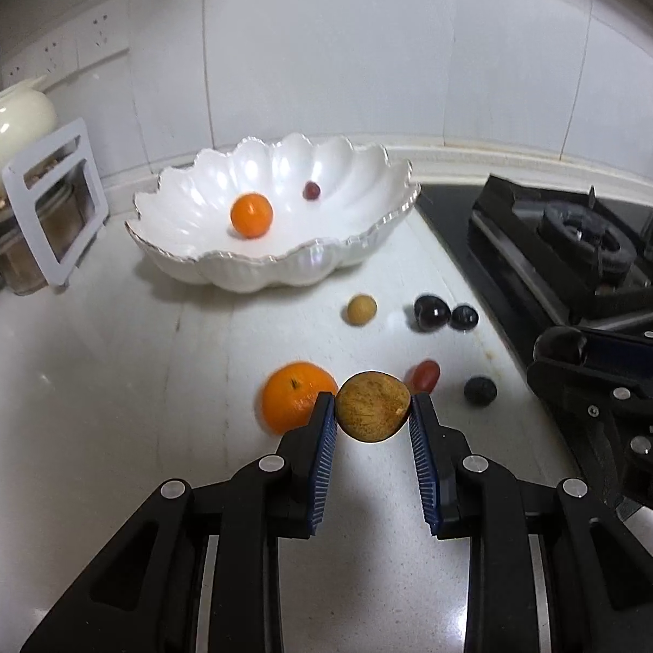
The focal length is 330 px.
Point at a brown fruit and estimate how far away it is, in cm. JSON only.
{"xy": [371, 404], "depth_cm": 10.8}
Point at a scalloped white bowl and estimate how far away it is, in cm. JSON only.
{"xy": [181, 228], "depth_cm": 29.8}
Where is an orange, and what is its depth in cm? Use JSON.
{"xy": [290, 389], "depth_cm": 17.1}
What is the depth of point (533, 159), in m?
0.490
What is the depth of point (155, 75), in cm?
27.9
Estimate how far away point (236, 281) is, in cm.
22.0
